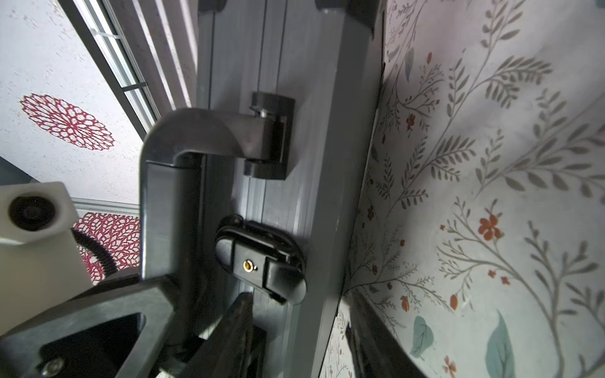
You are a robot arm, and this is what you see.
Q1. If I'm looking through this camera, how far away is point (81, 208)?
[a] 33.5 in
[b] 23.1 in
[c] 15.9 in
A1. [a] 33.5 in

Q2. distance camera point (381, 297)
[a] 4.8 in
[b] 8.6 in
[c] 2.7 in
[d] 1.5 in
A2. [b] 8.6 in

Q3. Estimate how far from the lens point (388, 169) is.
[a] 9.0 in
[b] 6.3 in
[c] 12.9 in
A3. [a] 9.0 in

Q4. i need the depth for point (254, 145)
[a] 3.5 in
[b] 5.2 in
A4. [a] 3.5 in

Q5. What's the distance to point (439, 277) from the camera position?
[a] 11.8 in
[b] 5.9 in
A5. [b] 5.9 in

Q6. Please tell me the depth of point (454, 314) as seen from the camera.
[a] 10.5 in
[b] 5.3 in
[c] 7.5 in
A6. [b] 5.3 in

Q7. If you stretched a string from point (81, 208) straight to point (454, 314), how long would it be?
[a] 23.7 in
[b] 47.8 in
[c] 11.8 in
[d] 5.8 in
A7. [b] 47.8 in

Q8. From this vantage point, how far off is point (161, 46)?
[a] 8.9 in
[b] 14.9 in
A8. [b] 14.9 in

